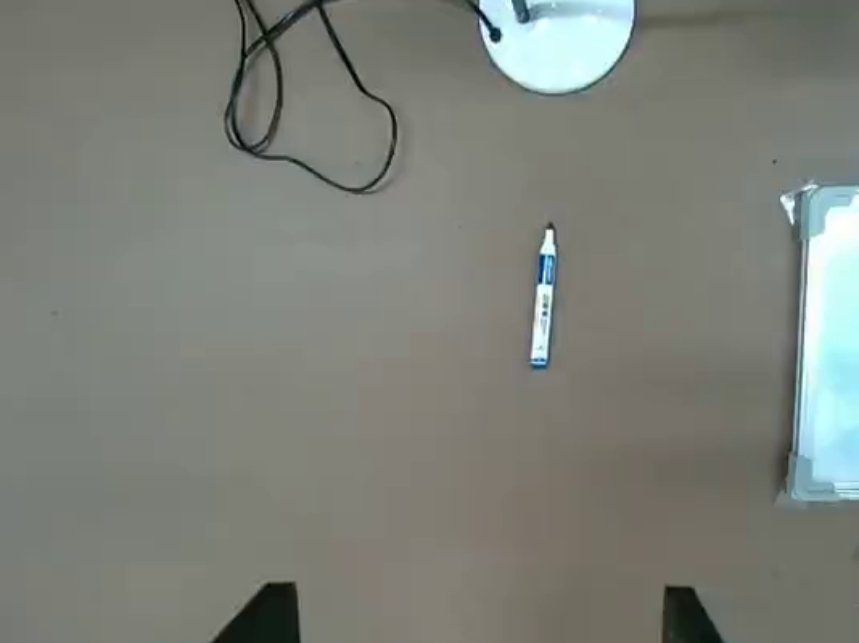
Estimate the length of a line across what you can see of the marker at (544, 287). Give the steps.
Physical size: about 13.6 cm
Edges: (538, 368), (550, 224)
Size in pixels = sqrt((550 - 538)^2 + (368 - 224)^2) = 144 px
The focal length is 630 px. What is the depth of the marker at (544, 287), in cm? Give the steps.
Depth = focal length * physical size / size in pixels = 630 * 13.6 / 144 = 59.5 cm
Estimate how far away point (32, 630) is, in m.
0.662
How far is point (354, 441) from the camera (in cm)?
62.4
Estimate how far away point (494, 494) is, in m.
0.627
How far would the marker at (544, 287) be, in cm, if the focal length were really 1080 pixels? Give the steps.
Depth = focal length * physical size / size in pixels = 1080 * 13.6 / 144 = 102.0 cm
